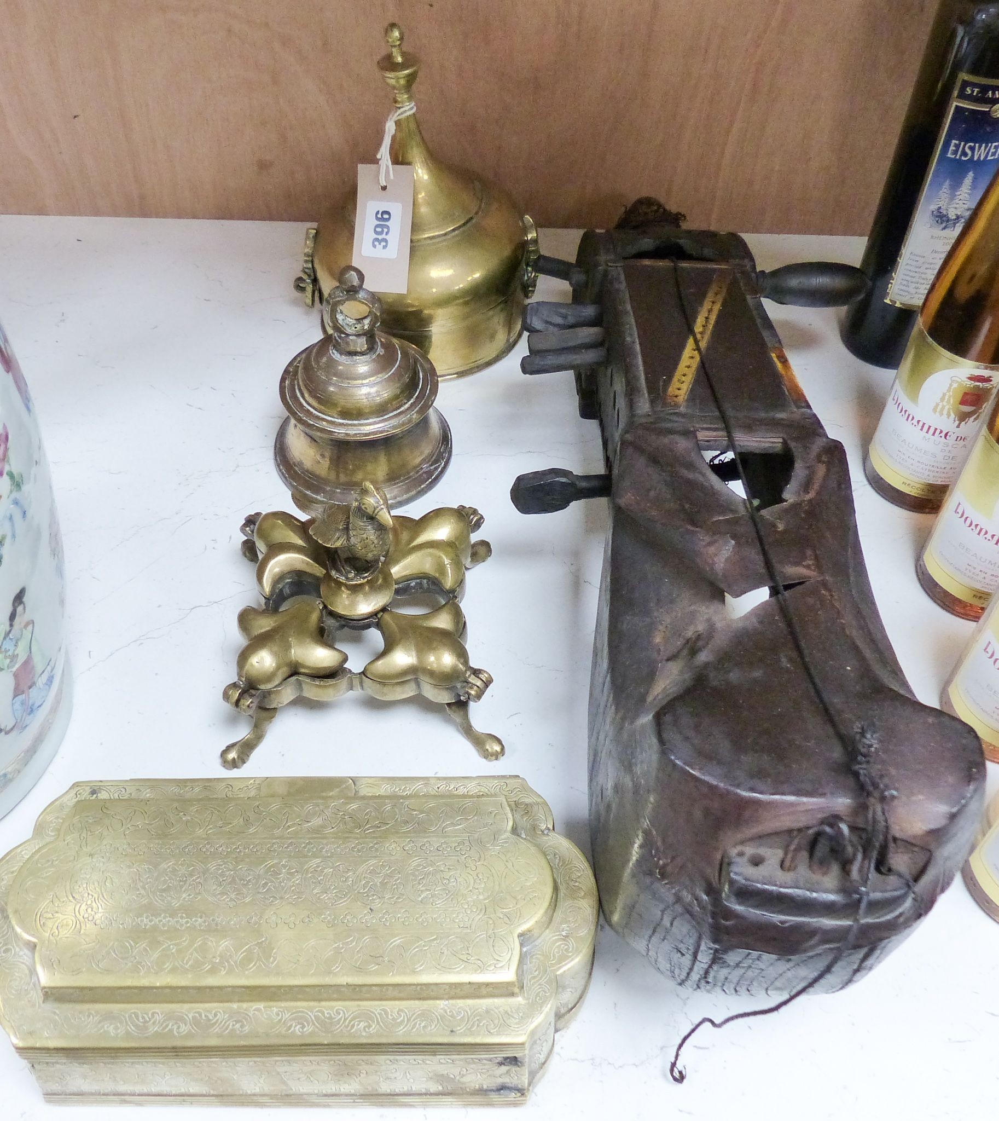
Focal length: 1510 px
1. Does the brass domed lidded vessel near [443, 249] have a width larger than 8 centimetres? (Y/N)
Y
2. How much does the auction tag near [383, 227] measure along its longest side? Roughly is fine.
7 centimetres
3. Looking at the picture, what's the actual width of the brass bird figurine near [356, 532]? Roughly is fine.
4 centimetres
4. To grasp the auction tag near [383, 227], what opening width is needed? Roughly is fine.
3 centimetres
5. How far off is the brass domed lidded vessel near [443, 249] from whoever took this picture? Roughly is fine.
91 centimetres
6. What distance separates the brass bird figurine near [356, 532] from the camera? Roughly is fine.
76 centimetres
